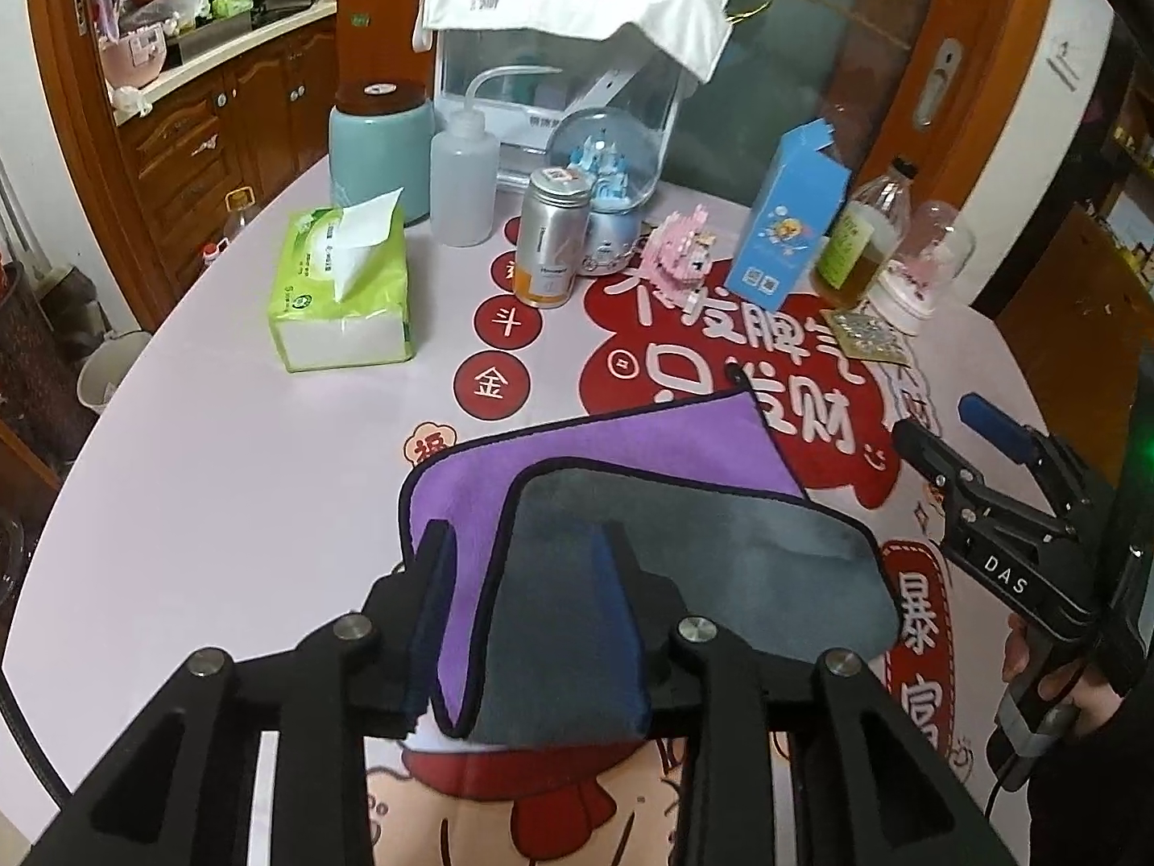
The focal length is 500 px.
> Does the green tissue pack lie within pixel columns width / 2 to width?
no
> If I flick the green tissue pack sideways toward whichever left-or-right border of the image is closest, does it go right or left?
left
